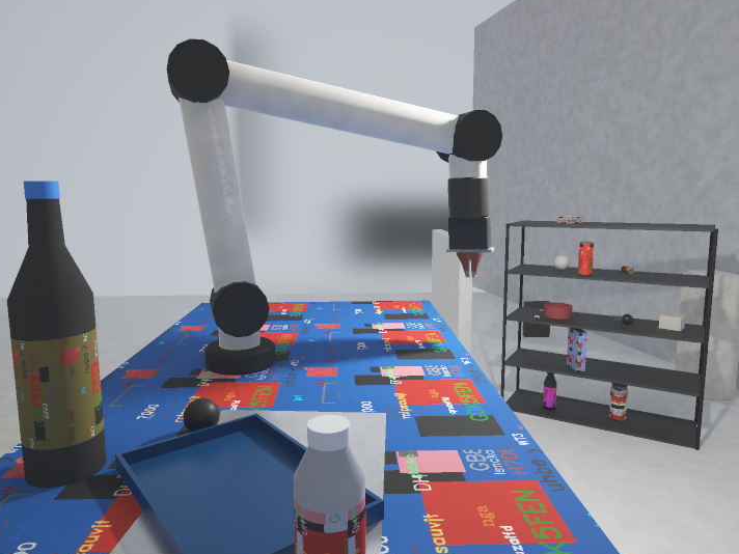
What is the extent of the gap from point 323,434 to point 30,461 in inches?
13.92

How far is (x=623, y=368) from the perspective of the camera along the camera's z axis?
89.25 inches

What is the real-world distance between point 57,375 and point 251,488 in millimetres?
218

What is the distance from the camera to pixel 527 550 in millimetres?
439

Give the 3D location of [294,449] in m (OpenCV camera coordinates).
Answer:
(-0.082, 0.189, 0.585)

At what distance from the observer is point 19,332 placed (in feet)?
1.648

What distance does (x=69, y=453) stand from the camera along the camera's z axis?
0.527 meters

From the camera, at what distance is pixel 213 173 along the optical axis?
810mm

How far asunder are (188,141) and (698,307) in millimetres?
2457

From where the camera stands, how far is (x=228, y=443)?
2.009ft

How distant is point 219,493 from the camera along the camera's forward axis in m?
0.512

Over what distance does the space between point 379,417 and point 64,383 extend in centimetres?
36.4

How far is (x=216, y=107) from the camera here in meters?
0.801

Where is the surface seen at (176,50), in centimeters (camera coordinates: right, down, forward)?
(-27.7, -32.6, 75.4)

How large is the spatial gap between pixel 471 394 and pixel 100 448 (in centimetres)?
47.8

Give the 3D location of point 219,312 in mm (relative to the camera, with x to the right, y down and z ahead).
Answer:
(-235, 56, 830)

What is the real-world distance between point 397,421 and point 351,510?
12.58 inches

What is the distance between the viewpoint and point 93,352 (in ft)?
1.786
